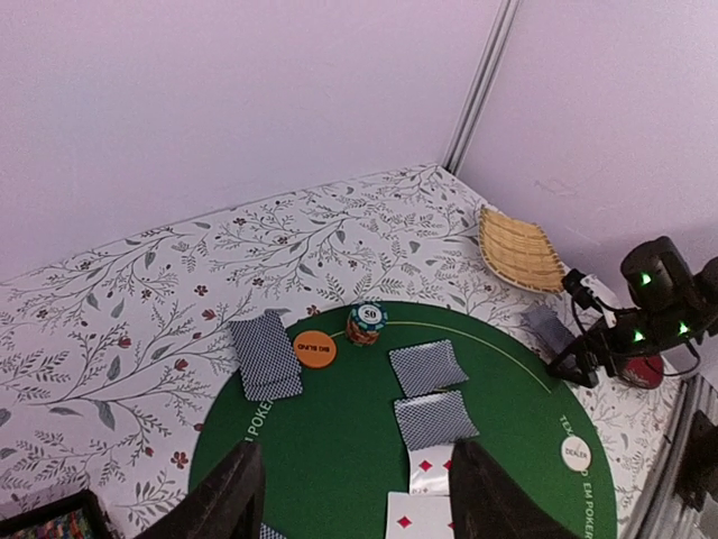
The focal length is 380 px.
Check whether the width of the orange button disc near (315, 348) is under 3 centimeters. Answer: no
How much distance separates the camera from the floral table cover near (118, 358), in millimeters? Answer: 350 millimeters from the camera.
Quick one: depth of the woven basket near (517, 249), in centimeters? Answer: About 64.6 centimeters.
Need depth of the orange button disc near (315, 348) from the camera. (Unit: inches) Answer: Depth: 16.4 inches.
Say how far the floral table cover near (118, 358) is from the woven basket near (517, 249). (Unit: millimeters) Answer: Close to 635 millimeters.
